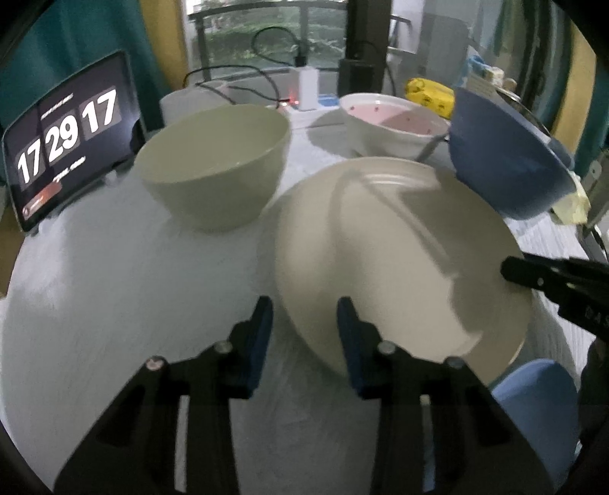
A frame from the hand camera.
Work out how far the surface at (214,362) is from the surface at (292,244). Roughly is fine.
About 9 cm
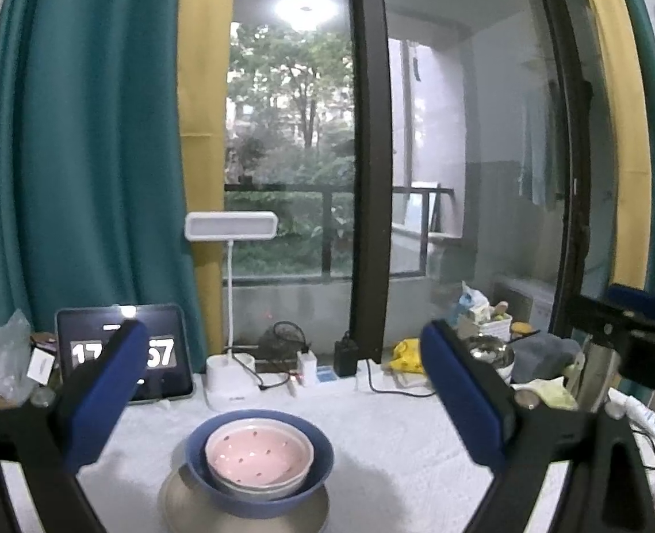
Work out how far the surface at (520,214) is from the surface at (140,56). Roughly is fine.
About 111 cm
